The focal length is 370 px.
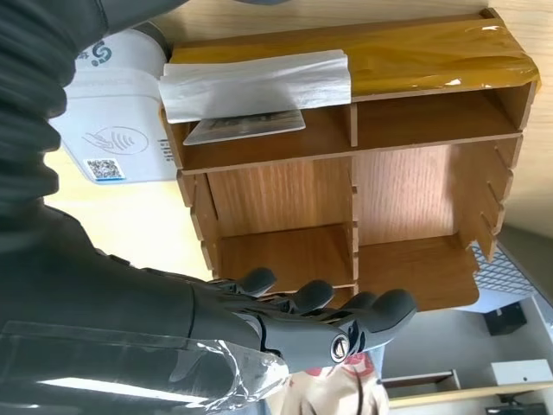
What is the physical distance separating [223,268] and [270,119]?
13.8cm

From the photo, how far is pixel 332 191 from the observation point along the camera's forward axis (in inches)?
10.88

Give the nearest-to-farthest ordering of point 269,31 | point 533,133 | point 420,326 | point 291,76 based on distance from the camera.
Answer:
1. point 291,76
2. point 269,31
3. point 533,133
4. point 420,326

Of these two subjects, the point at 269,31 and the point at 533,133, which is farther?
the point at 533,133

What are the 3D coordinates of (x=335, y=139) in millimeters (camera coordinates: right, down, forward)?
(34, -39, 213)

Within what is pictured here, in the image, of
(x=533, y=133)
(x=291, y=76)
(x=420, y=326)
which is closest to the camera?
(x=291, y=76)

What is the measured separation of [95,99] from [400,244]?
0.242 metres

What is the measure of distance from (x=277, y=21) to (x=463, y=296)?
0.761ft

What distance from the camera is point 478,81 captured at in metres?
0.188

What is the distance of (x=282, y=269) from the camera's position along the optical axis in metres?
0.279

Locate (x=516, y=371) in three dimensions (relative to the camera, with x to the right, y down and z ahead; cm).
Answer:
(149.3, 102.2, 217.3)

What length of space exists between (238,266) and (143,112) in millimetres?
126

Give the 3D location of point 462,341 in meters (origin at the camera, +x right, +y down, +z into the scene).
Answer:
(1.405, 1.009, 2.678)

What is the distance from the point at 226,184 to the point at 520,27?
0.227 meters

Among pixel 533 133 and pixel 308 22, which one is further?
pixel 533 133

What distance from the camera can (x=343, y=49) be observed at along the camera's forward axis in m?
0.210

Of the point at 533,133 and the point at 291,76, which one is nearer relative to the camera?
the point at 291,76

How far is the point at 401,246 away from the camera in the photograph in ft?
0.985

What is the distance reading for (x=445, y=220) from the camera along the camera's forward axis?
291 mm

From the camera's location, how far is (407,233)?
0.980 ft

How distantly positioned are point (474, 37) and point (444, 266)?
0.166 meters

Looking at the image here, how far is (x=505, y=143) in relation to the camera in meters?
0.217

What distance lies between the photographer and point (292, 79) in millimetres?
186
